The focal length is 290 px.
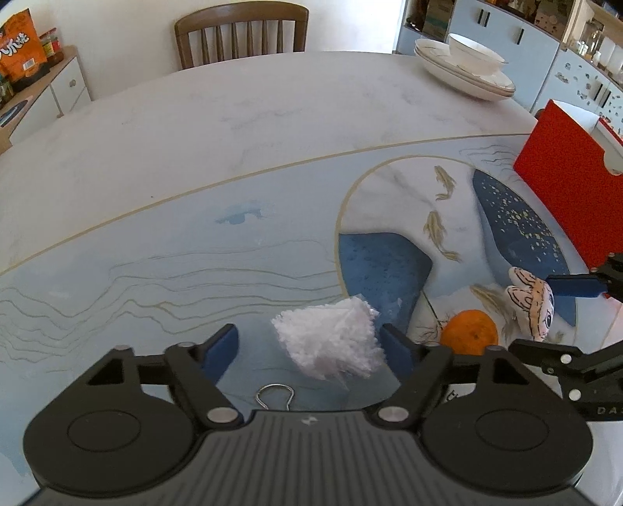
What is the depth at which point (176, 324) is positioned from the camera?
0.17m

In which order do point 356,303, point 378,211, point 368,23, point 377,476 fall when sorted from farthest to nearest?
point 368,23
point 378,211
point 356,303
point 377,476

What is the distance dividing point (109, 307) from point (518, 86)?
2.42 meters

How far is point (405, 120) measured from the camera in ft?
1.01

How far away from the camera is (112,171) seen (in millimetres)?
236

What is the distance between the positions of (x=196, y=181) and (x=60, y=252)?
14.2cm

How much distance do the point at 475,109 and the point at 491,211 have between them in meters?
0.25

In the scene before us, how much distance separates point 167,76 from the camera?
0.35 metres

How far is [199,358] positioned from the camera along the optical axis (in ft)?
0.33

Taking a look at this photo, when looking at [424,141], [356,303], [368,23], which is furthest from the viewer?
[368,23]

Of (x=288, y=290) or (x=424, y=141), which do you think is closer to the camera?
(x=288, y=290)

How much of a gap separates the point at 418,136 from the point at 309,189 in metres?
0.16

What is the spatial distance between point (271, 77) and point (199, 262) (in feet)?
0.98

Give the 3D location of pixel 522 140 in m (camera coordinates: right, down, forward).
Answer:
(0.333, -0.187, 0.337)

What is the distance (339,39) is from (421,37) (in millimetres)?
1870

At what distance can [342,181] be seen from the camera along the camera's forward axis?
24.0 cm

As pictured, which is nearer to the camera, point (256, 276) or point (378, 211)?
point (256, 276)

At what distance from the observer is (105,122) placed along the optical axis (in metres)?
0.29

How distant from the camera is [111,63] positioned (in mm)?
665

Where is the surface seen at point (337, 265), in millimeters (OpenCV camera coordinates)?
(19, 4, 196)

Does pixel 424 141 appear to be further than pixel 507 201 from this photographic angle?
Yes

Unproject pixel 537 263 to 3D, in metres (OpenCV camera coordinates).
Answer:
(0.213, 0.003, 0.211)

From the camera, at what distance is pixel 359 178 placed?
0.24m
